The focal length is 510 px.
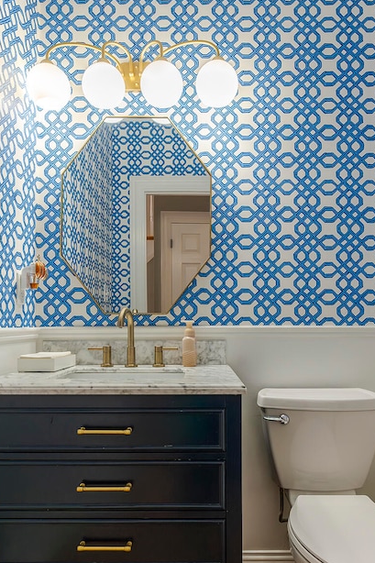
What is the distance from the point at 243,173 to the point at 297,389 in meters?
0.91

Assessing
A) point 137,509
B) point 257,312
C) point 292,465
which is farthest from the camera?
point 257,312

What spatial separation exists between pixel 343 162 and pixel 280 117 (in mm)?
319

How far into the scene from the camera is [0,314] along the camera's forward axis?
1.75 metres

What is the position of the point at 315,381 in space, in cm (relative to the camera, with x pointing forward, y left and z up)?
(206, -53, -42)

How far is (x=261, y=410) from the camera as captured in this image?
5.85 ft

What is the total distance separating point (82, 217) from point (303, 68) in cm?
109

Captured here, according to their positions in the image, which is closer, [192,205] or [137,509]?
[137,509]

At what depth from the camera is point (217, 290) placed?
6.91 feet

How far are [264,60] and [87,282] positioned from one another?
45.9 inches

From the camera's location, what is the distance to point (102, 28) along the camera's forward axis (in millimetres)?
2204

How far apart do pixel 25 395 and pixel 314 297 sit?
1.22 metres

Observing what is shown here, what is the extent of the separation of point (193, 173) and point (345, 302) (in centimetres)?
82

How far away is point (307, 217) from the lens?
6.92ft

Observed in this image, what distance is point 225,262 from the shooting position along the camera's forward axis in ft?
6.93

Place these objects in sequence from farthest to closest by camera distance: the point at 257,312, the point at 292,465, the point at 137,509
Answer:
the point at 257,312
the point at 292,465
the point at 137,509

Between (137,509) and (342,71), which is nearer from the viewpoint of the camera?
(137,509)

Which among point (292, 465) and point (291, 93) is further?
point (291, 93)

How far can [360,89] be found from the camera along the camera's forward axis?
216 centimetres

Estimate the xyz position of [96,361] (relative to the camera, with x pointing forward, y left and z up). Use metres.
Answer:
(2.07, 0.37, -0.33)

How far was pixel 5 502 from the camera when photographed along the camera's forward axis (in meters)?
1.37

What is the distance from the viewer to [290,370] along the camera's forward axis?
6.77 ft

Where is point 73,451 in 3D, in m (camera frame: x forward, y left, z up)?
(1.39, 0.32, -0.48)
